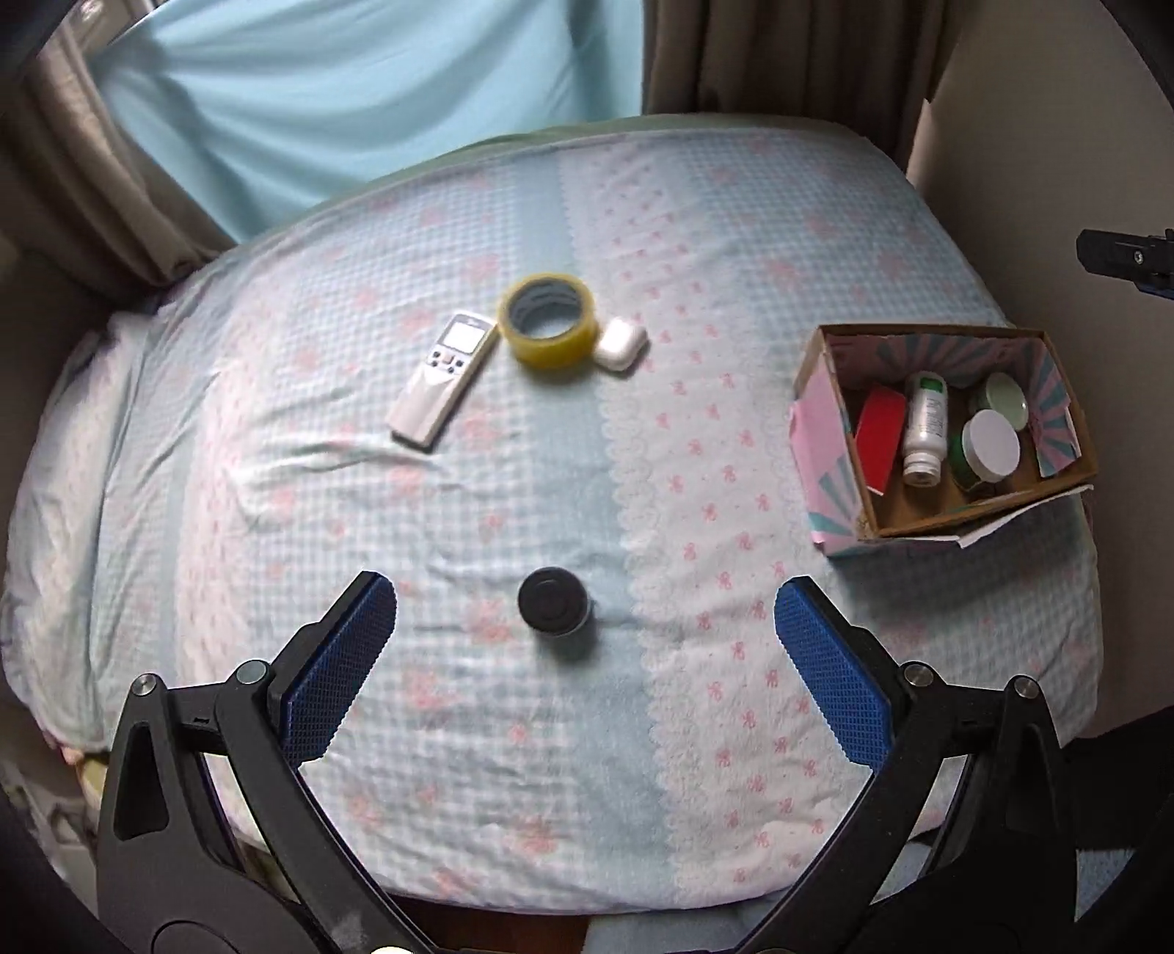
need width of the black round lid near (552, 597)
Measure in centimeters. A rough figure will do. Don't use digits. five centimetres
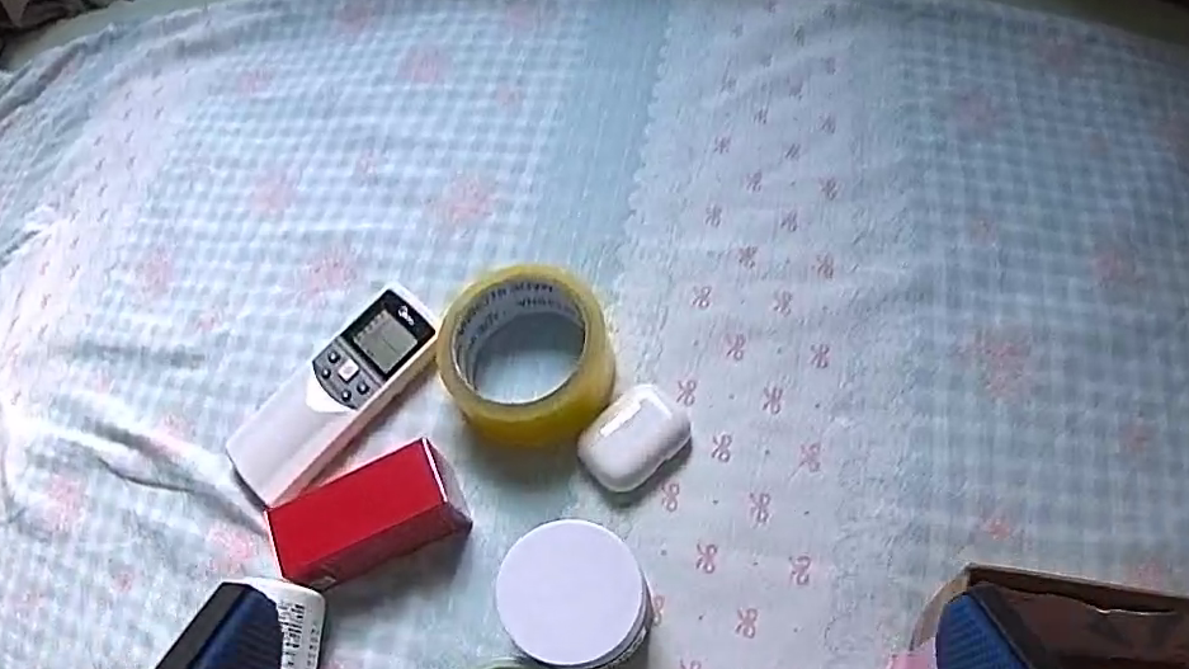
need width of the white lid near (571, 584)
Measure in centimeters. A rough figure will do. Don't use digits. seven centimetres
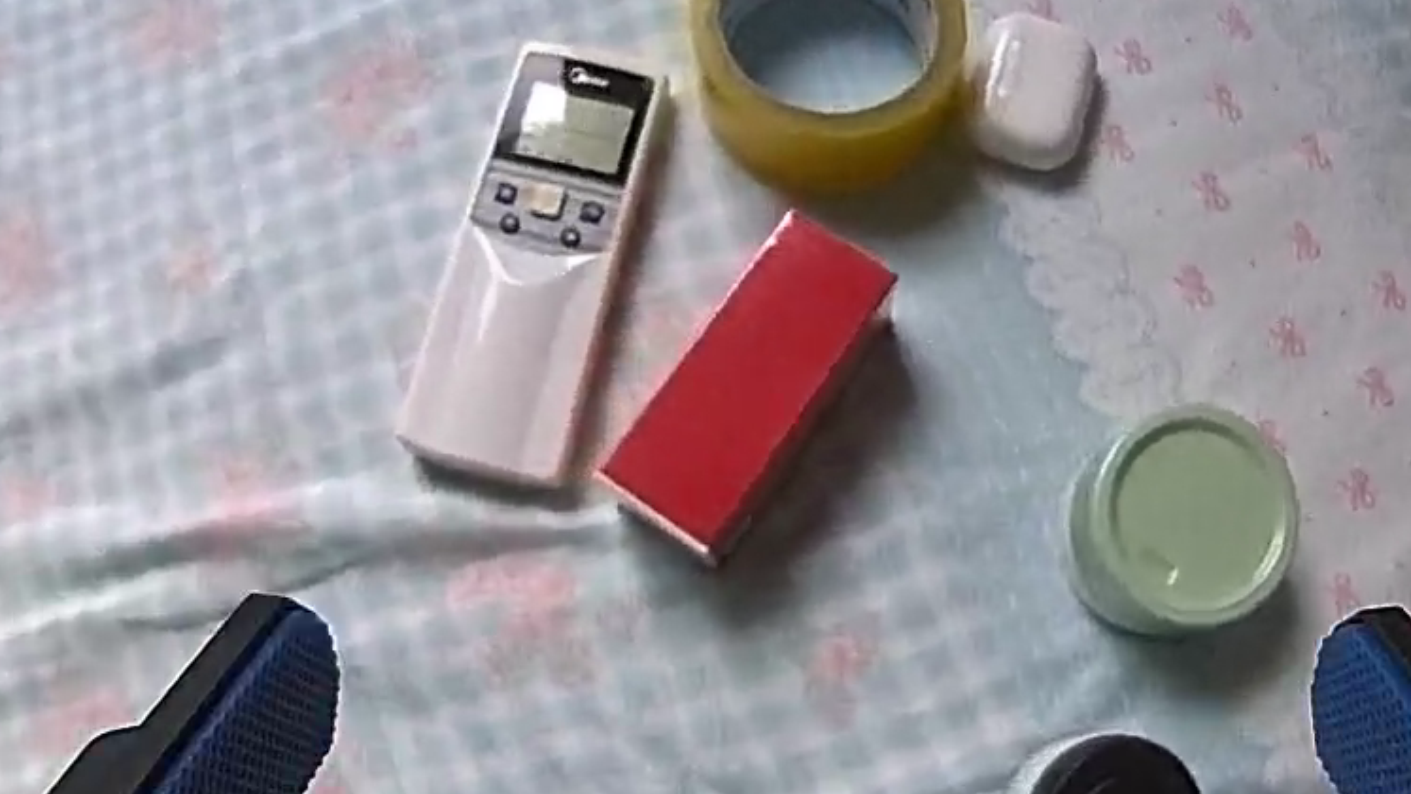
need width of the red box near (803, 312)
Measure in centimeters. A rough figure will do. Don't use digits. four centimetres
